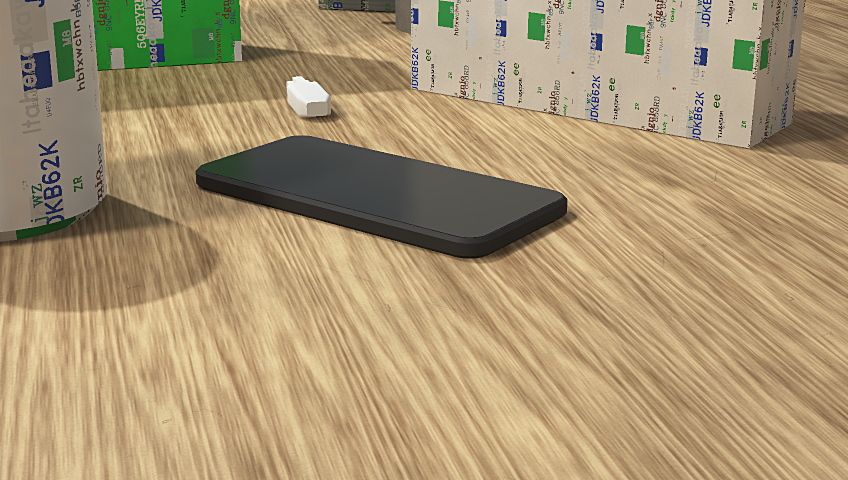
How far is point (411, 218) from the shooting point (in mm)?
511

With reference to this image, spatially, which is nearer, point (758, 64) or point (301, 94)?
point (758, 64)

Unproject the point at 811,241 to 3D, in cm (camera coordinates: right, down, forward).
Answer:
(15.0, 0.1, 51.4)

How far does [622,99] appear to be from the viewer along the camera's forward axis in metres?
0.662

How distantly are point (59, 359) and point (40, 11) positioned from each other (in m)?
0.143

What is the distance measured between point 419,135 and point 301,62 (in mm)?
173

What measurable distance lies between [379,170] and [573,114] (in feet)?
0.497

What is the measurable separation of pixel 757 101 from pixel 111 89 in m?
0.346

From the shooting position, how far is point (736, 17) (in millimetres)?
615

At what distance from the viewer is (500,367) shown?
1.336 ft

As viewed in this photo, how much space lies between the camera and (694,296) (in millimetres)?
461

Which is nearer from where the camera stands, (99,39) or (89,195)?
(89,195)

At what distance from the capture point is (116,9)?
2.507ft

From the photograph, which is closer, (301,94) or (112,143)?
(112,143)

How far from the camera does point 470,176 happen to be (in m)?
0.561

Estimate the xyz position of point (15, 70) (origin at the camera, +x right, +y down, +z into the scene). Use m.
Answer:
(-0.148, -0.062, 0.483)

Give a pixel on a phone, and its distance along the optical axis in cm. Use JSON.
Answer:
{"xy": [385, 194], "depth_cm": 53.8}

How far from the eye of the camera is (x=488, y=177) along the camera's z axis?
560 mm
